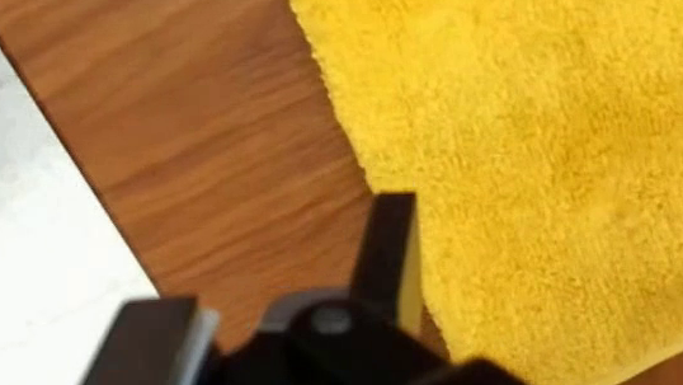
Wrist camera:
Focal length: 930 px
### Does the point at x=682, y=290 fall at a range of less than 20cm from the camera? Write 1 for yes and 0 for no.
0

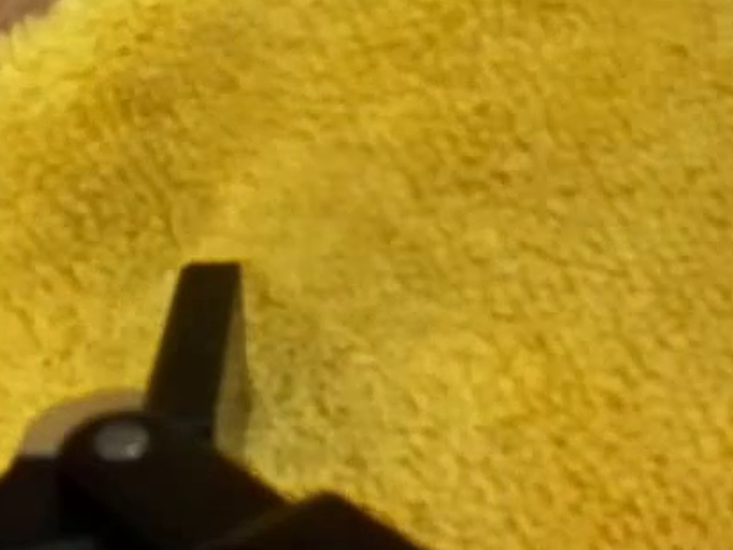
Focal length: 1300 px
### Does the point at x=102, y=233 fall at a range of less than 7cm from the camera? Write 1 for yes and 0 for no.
0

